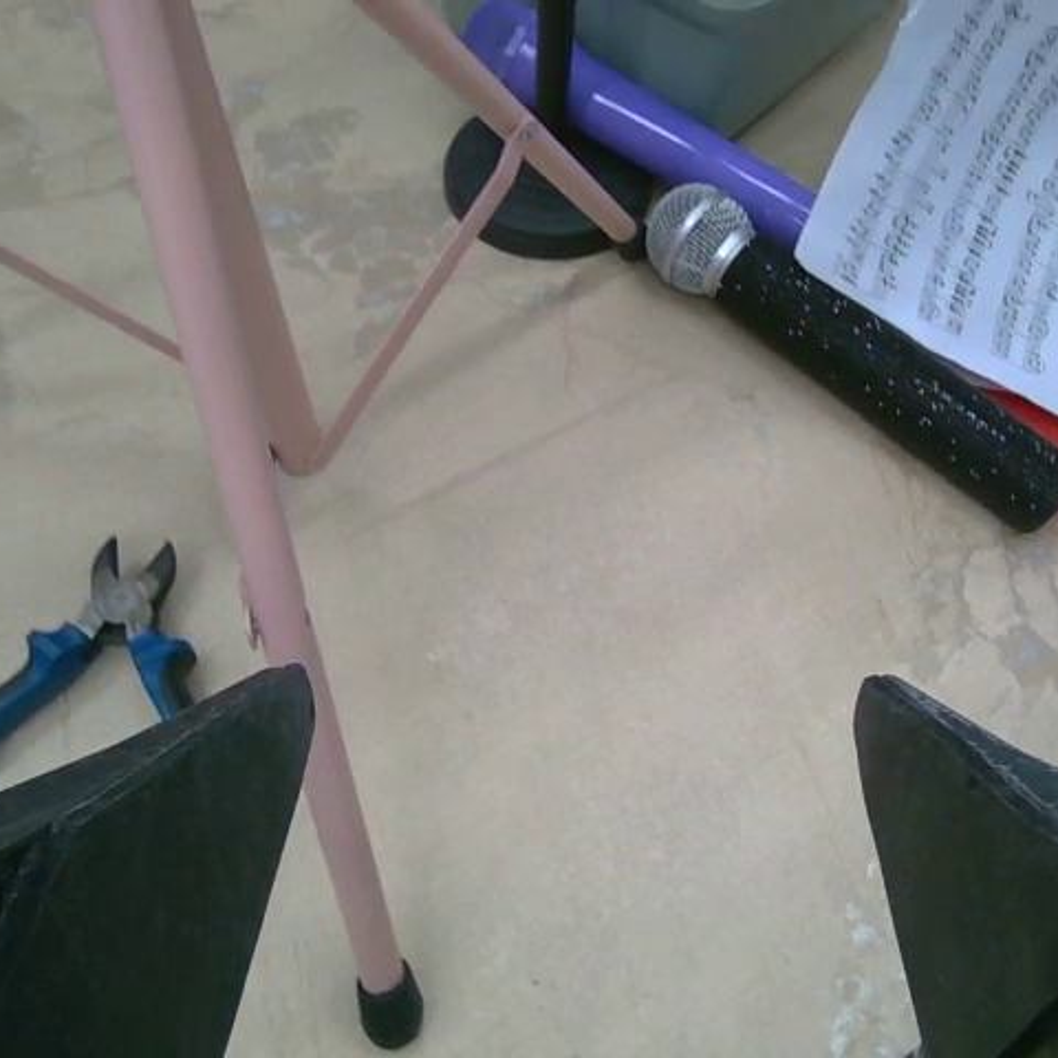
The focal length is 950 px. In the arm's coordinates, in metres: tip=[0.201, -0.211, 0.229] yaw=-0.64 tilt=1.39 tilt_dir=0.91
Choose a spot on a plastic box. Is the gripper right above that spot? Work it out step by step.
Plastic box: pixel (717, 54)
Going straight down, the gripper lands at: (547, 925)
Error right in the picture ≈ 0.061 m
Error up in the picture ≈ 0.375 m
Picture right, in the arm's axes = (cos(yaw), sin(yaw)) = (cos(-0.64), sin(-0.64)) = (0.802, -0.597)
Picture up, in the arm's axes = (-sin(yaw), cos(yaw)) = (0.597, 0.802)
Move = error right × picture right + error up × picture up = 0.061 × (0.802, -0.597) + 0.375 × (0.597, 0.802) = (0.273, 0.264) m
Goal = tip + move = (0.201, -0.211) + (0.273, 0.264) = (0.474, 0.053) m
Length of the move = √(0.273² + 0.264²) = 0.380 m
Lined up (within 0.02 m)? 0.380 ≥ 0.02, so no
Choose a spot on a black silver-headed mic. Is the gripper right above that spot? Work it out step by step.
Black silver-headed mic: pixel (860, 358)
Going straight down, the gripper lands at: (547, 925)
Error right in the picture ≈ 0.129 m
Error up in the picture ≈ 0.237 m
Picture right, in the arm's axes = (cos(yaw), sin(yaw)) = (cos(-0.64), sin(-0.64)) = (0.802, -0.597)
Picture up, in the arm's axes = (-sin(yaw), cos(yaw)) = (0.597, 0.802)
Move = error right × picture right + error up × picture up = 0.129 × (0.802, -0.597) + 0.237 × (0.597, 0.802) = (0.245, 0.113) m
Goal = tip + move = (0.201, -0.211) + (0.245, 0.113) = (0.446, -0.098) m
Length of the move = √(0.245² + 0.113²) = 0.270 m
Lined up (within 0.02 m)? 0.270 ≥ 0.02, so no
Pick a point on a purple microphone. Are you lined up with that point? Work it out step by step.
Purple microphone: pixel (627, 120)
Going straight down, the gripper lands at: (547, 925)
Error right in the picture ≈ 0.021 m
Error up in the picture ≈ 0.369 m
Picture right, in the arm's axes = (cos(yaw), sin(yaw)) = (cos(-0.64), sin(-0.64)) = (0.802, -0.597)
Picture up, in the arm's axes = (-sin(yaw), cos(yaw)) = (0.597, 0.802)
Move = error right × picture right + error up × picture up = 0.021 × (0.802, -0.597) + 0.369 × (0.597, 0.802) = (0.237, 0.283) m
Goal = tip + move = (0.201, -0.211) + (0.237, 0.283) = (0.438, 0.072) m
Length of the move = √(0.237² + 0.283²) = 0.369 m
Lined up (within 0.02 m)? 0.369 ≥ 0.02, so no
